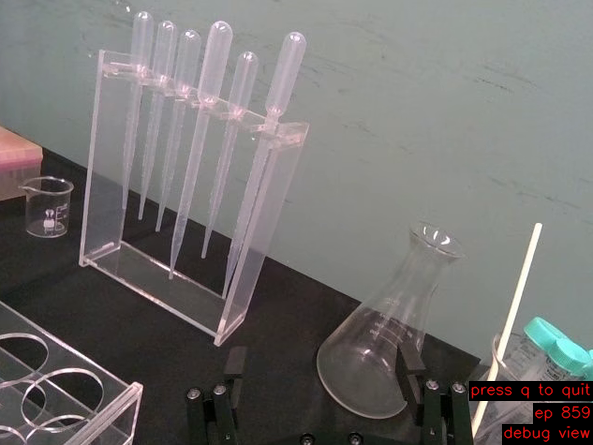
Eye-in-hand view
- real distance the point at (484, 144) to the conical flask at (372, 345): 42.8 cm
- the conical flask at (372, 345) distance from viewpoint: 27.4 cm
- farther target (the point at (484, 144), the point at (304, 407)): The point at (484, 144)
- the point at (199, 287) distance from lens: 35.6 cm
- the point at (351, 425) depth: 27.8 cm
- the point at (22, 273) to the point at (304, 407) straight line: 26.1 cm
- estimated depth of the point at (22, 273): 31.2 cm
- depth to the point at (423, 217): 62.6 cm
